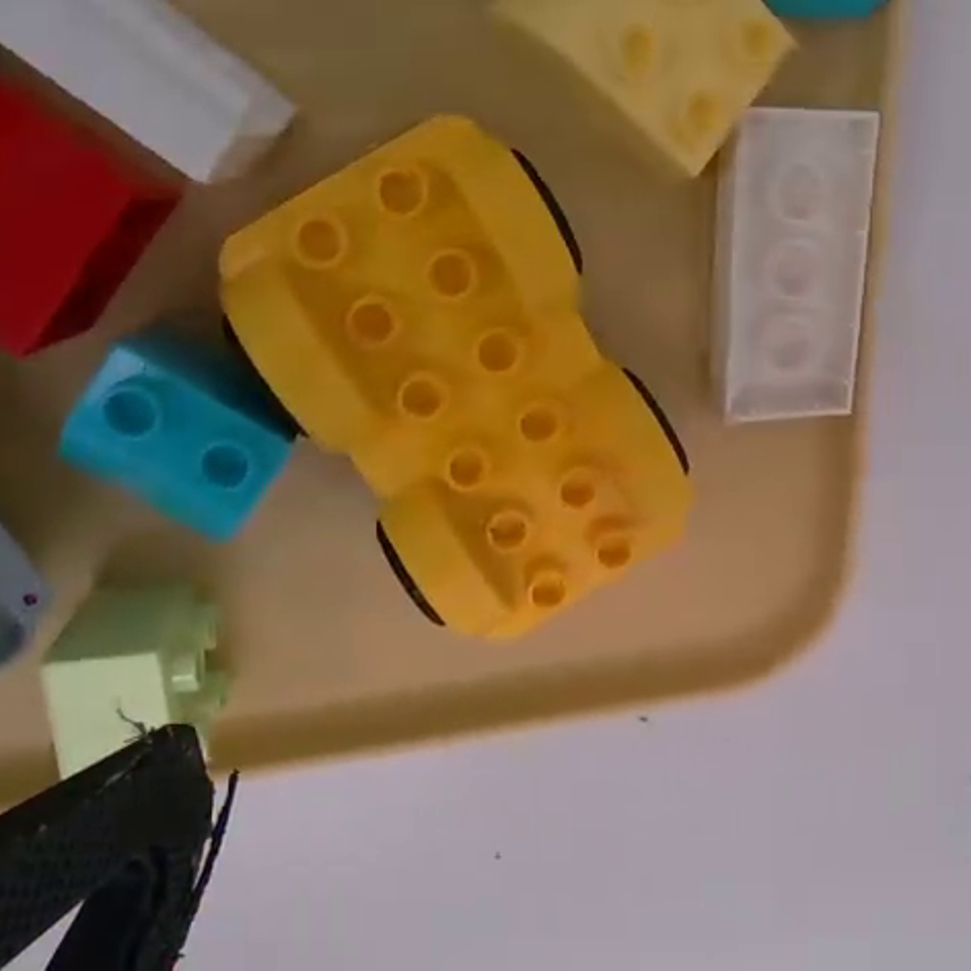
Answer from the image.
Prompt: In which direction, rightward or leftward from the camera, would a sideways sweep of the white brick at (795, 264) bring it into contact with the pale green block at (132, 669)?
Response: leftward

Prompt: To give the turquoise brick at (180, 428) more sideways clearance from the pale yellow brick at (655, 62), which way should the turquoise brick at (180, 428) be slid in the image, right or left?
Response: left

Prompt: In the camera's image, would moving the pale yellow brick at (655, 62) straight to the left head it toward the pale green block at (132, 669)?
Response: yes

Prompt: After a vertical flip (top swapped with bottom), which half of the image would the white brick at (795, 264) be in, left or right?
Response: right

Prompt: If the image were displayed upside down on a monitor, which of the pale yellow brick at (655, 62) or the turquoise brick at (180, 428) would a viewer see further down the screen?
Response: the pale yellow brick

